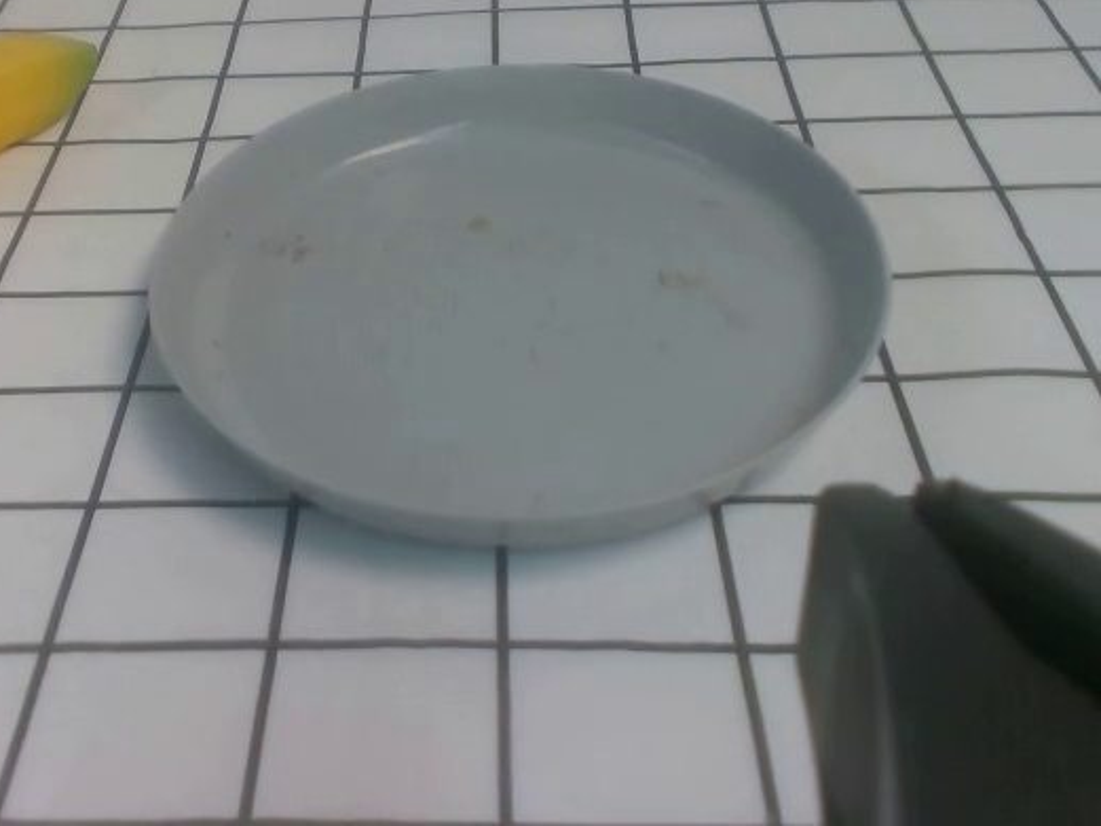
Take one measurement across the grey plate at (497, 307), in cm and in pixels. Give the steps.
Real size: about 18.3 cm
Edge pixels: (151, 306), (886, 306)
Size in the image = 886 - 151 = 735 px
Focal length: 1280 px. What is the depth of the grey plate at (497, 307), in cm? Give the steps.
Distance = focal length * real size / size in the image = 1280 * 18.3 / 735 = 31.9 cm
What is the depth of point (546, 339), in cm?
33.3
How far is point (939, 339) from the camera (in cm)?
32.7
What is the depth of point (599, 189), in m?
0.381
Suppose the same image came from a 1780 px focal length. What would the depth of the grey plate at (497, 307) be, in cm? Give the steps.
Distance = focal length * real size / size in the image = 1780 * 18.3 / 735 = 44.3 cm
